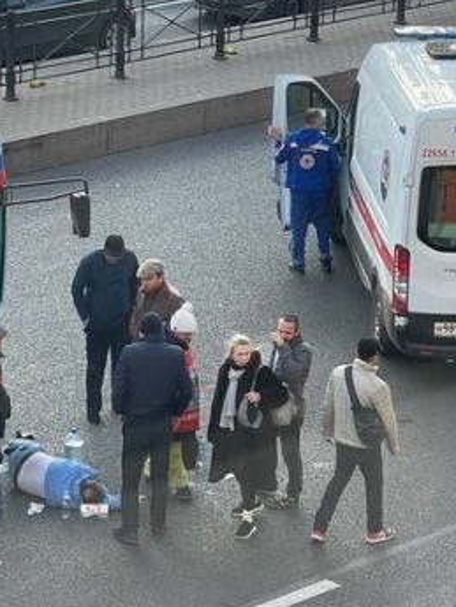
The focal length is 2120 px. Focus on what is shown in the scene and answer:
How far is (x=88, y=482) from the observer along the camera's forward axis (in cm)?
1301

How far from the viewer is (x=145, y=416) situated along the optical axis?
490 inches

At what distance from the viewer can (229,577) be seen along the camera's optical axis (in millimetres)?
12216

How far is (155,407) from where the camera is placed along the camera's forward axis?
40.8ft

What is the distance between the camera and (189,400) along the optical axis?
12.5 meters

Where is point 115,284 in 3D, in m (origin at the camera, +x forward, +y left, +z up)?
(14.31, 0.76, 0.13)

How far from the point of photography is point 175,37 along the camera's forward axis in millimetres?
25286

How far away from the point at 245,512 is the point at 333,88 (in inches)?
431

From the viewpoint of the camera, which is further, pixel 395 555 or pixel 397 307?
pixel 397 307

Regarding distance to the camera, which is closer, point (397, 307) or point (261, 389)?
point (261, 389)

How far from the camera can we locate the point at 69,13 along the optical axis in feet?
77.5

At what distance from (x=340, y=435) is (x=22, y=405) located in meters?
2.98

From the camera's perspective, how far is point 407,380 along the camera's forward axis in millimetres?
15560

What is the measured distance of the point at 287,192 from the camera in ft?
57.8

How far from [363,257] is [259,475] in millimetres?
4353

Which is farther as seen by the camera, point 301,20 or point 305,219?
point 301,20

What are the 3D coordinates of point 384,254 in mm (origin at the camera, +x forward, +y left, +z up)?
(15653, -1158, 364)

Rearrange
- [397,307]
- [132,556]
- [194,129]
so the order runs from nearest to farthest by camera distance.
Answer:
[132,556], [397,307], [194,129]

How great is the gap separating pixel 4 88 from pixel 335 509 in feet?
32.9

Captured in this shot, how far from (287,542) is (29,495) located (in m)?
1.70

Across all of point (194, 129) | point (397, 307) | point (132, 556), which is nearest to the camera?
point (132, 556)

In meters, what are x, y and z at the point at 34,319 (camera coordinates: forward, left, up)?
(16.29, 1.49, -0.12)

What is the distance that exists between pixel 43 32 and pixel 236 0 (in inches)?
125
